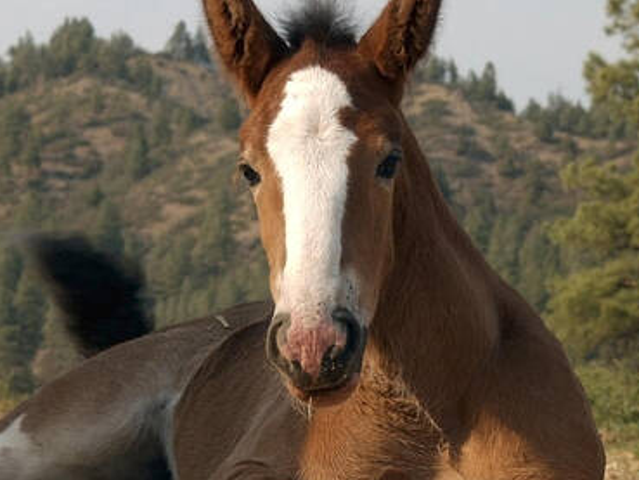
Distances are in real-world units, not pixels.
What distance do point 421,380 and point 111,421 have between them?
1862mm

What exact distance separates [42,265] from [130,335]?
0.66 meters

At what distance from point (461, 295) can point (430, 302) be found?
130 mm

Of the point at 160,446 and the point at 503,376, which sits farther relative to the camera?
the point at 160,446

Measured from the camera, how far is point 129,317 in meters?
6.83

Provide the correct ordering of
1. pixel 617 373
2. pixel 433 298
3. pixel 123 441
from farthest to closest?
pixel 617 373
pixel 123 441
pixel 433 298

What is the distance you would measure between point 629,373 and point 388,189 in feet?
43.4

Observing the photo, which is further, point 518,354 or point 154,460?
point 154,460

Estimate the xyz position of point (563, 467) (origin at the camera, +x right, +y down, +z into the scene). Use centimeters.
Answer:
(78, 73, 380)

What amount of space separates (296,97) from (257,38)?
0.48 meters

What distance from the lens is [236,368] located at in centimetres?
512

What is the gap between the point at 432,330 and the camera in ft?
12.5

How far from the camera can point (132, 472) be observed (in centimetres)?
520

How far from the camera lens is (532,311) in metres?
4.34

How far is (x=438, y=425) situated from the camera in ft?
12.4

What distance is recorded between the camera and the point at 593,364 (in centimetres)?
1826

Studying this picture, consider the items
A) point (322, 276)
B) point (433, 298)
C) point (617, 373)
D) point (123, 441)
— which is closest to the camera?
point (322, 276)

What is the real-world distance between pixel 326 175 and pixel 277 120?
25cm

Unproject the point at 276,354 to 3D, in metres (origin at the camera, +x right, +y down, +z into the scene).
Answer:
(-0.11, 0.30, 3.07)

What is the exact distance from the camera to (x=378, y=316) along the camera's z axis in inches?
148

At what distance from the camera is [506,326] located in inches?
163

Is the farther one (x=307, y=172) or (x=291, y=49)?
(x=291, y=49)

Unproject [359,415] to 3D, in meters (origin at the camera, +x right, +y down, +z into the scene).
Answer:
(0.13, 0.58, 3.88)
